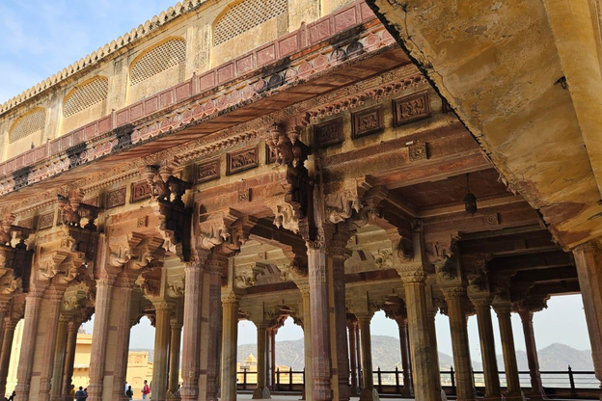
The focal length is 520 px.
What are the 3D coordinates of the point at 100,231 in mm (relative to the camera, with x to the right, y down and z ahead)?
(-4022, 629, 10421)

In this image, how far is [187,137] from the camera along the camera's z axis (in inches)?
306

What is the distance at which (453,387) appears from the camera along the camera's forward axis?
1943 centimetres

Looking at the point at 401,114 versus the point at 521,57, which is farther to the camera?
the point at 401,114

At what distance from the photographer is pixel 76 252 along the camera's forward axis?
32.8 ft

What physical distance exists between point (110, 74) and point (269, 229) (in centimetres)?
487

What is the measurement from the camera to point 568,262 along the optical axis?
1277cm

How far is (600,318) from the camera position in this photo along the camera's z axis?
6.12m

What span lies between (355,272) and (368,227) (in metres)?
3.56

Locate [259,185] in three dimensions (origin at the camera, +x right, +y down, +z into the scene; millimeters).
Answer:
(-669, -239, 8290)

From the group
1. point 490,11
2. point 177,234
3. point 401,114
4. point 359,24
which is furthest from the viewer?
point 177,234

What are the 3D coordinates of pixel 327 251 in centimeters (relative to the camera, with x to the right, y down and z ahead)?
(39, 74, 766)

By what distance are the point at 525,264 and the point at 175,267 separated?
9.53m

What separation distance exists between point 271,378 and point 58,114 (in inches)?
644

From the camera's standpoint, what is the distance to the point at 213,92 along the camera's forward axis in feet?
23.0

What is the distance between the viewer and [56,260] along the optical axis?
11131mm

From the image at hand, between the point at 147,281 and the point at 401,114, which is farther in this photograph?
the point at 147,281

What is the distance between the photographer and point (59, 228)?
1132 cm

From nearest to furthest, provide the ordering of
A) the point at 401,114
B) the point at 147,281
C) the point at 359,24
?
the point at 359,24 → the point at 401,114 → the point at 147,281

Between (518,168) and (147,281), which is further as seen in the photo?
(147,281)

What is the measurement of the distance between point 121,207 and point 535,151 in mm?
8423

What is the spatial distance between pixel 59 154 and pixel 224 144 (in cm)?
295

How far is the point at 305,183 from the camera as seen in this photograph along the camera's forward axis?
7707 mm
